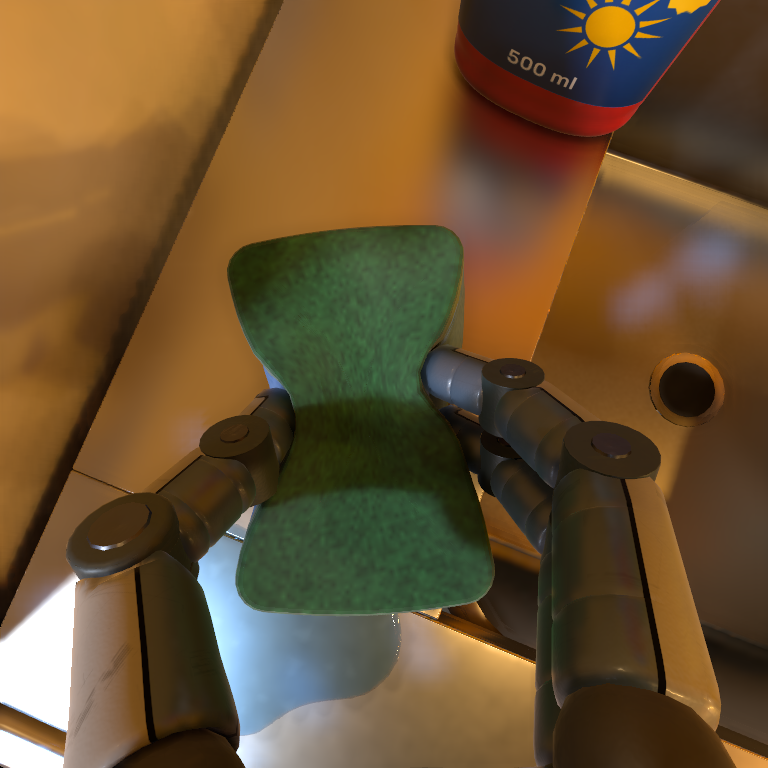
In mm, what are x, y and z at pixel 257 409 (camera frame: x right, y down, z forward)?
(-31, 6, 106)

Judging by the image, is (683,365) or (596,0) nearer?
(596,0)

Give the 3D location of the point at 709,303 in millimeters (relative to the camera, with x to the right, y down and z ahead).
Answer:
(310, -77, 415)

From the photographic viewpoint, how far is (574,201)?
180 mm

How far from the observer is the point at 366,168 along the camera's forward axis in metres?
0.183

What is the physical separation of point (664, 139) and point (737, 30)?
105 millimetres

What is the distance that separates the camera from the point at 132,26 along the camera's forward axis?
13.9 cm

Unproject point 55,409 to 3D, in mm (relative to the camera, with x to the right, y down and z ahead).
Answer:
(-126, 10, 167)

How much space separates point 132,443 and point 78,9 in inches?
5.46

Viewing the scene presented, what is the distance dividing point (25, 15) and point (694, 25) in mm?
185

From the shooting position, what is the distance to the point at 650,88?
0.156 metres

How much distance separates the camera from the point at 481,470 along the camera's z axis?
0.358 feet

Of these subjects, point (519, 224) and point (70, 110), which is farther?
point (519, 224)

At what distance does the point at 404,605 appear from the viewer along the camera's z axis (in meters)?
0.105

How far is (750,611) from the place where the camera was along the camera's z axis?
386 mm

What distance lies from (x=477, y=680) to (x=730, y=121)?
17.85 inches

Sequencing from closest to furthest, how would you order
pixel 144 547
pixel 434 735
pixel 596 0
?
pixel 144 547
pixel 596 0
pixel 434 735

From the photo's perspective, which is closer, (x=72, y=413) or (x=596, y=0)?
(x=596, y=0)

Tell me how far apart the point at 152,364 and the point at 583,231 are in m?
0.406

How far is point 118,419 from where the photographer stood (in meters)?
0.174

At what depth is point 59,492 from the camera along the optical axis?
7.35 inches

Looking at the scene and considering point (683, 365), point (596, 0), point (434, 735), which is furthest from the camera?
point (683, 365)

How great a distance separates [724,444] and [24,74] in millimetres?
517
